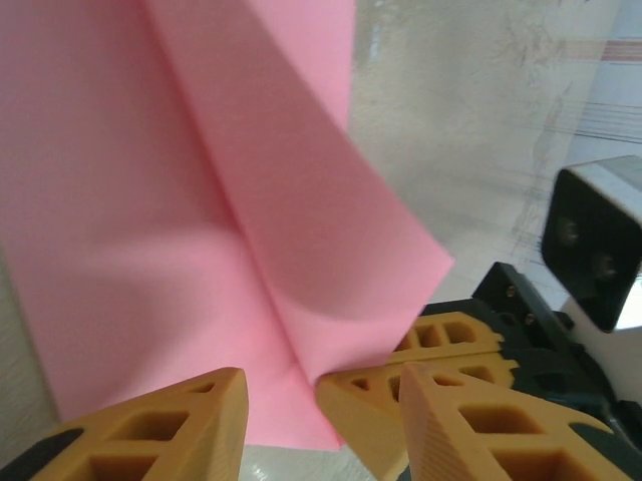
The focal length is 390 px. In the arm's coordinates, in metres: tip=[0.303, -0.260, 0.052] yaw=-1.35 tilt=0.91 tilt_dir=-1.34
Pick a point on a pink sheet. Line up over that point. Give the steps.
Pink sheet: pixel (197, 225)
Going straight down, the gripper lands at: (222, 322)
Gap right in the picture ≈ -0.004 m
Gap up in the picture ≈ 0.033 m
Picture right, in the arm's axes = (cos(yaw), sin(yaw)) = (cos(-1.35), sin(-1.35)) = (0.219, -0.976)
Picture up, in the arm's axes = (-sin(yaw), cos(yaw)) = (0.976, 0.219)
Move = gap right × picture right + gap up × picture up = -0.004 × (0.219, -0.976) + 0.033 × (0.976, 0.219) = (0.031, 0.011) m
Goal = tip + move = (0.303, -0.260) + (0.031, 0.011) = (0.334, -0.249) m
Length of the move = √(0.031² + 0.011²) = 0.033 m
Lined up to begin with (within 0.02 m)? 0.033 ≥ 0.02, so no
